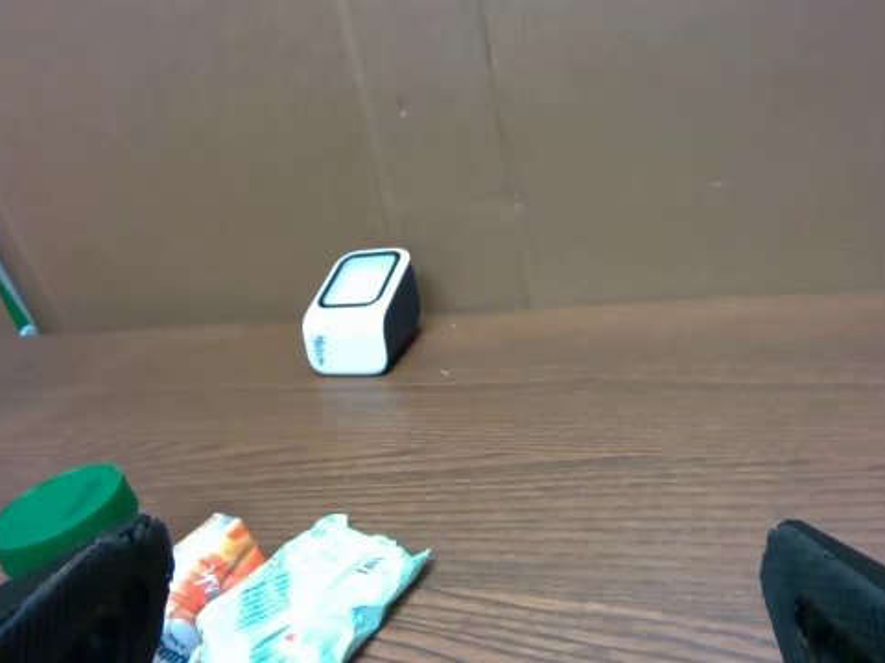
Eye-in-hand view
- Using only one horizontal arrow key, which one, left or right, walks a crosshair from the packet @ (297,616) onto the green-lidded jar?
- left
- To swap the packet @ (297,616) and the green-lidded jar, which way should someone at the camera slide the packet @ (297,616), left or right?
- left
